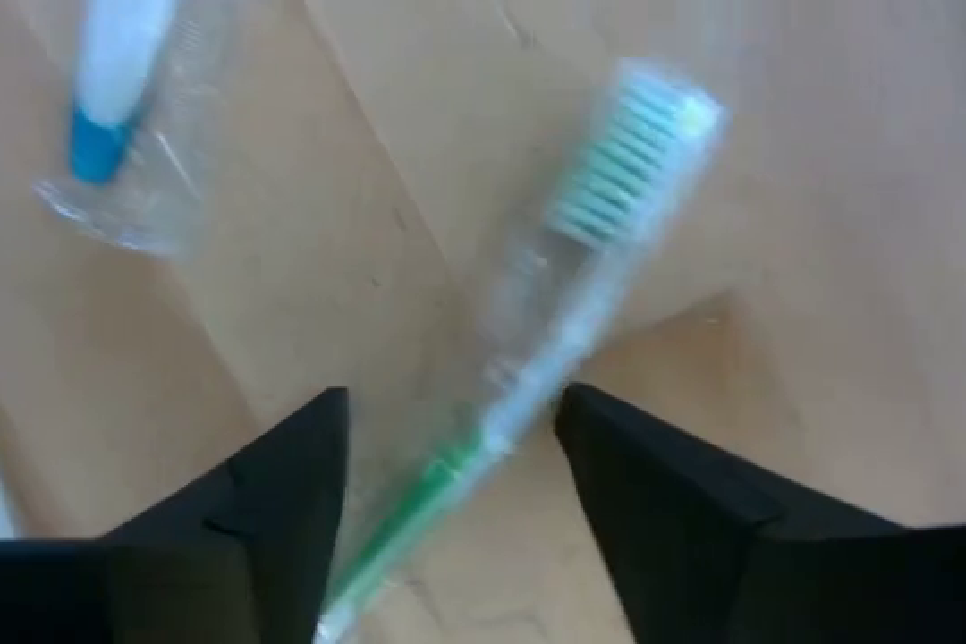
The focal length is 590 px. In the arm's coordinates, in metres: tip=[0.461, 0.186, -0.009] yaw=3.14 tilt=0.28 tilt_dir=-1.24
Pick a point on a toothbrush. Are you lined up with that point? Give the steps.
Toothbrush: pixel (106, 83)
Spot straight below the gripper: (472, 414)
Error right in the image: about -0.062 m
Error up in the image: about 0.059 m
Image right, in the arm's axes = (cos(yaw), sin(yaw)) = (cos(3.14), sin(3.14)) = (-1.000, 0.002)
Image up, in the arm's axes = (-sin(yaw), cos(yaw)) = (-0.002, -1.000)
Move = error right * image right + error up * image up = -0.062 * (-1.000, 0.002) + 0.059 * (-0.002, -1.000) = (0.062, -0.059) m
Goal = tip + move = (0.461, 0.186) + (0.062, -0.059) = (0.523, 0.127) m
Length of the move = sqrt(0.062^2 + (-0.059)^2) = 0.086 m
Lined up (within 0.02 m)? 0.086 >= 0.02, so no
